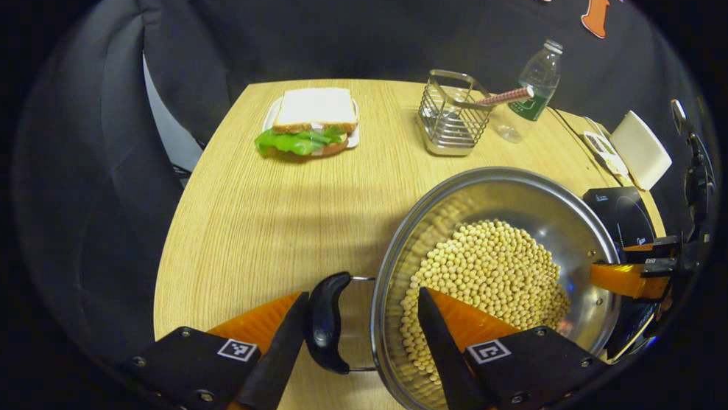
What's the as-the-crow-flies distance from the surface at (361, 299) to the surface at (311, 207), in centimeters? 12.4 cm
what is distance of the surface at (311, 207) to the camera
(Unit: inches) 10.1 in
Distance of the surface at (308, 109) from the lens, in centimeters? 27.4 cm
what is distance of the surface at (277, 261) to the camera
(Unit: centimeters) 22.0 cm
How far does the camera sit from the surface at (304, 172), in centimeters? 28.5 cm
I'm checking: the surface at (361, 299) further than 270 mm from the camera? no
